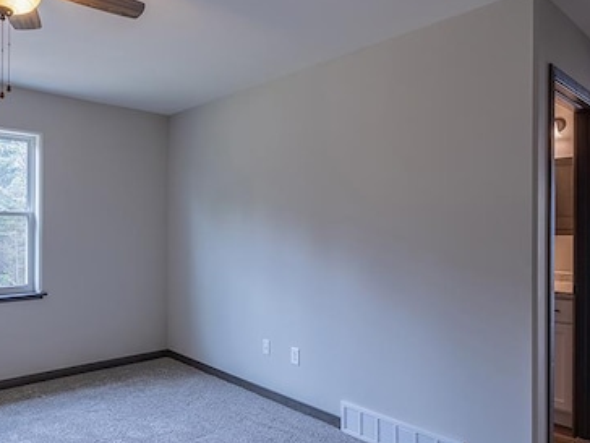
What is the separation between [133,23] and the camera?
275cm

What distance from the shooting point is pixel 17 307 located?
3909 mm

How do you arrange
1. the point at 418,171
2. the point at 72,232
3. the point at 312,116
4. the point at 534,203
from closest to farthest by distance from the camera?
1. the point at 534,203
2. the point at 418,171
3. the point at 312,116
4. the point at 72,232

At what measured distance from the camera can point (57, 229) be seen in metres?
4.16

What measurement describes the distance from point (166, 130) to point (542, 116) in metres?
3.56

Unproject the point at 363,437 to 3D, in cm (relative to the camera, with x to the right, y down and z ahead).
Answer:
(42, 134, 305)

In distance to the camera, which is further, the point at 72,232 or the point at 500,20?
the point at 72,232

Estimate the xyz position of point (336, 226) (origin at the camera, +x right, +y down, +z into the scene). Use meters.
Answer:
(0.27, 0.04, 3.34)

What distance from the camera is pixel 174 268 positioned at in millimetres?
4863

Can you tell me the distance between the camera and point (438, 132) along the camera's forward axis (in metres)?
2.79

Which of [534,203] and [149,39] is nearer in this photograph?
[534,203]

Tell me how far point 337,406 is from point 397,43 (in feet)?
7.63

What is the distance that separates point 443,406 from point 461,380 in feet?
0.63

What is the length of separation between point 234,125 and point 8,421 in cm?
278

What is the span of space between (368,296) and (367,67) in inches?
56.7

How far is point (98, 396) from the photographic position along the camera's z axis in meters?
3.68

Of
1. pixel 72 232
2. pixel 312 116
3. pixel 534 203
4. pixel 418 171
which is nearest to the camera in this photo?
pixel 534 203

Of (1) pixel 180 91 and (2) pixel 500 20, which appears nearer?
(2) pixel 500 20

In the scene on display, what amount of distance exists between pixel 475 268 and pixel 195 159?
287 centimetres

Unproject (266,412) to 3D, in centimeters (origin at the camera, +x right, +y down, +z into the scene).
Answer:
(-21, 137, 348)

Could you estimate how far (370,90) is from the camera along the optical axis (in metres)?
3.14

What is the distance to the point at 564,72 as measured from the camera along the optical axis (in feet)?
8.97

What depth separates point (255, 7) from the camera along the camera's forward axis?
2.59 m
